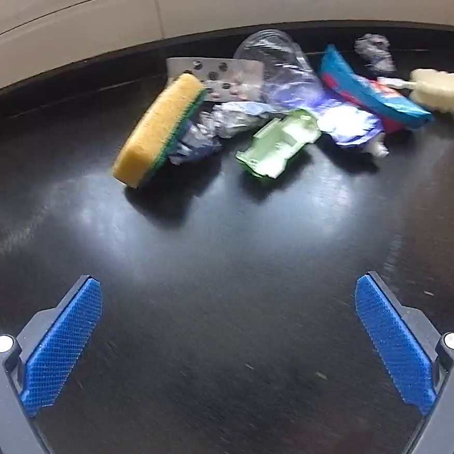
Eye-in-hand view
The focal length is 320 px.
To reach the green plastic tray at (276, 144), does the yellow-green sponge need to go left or right, judging by the image?
Answer: Right.
In the robot's view, is the green plastic tray at (276, 144) narrower than 8.1 cm? (yes/no)
Answer: Yes.
With the blister pack as the destination, does the yellow-green sponge travel closer to the camera or farther from the camera?
Answer: Farther.
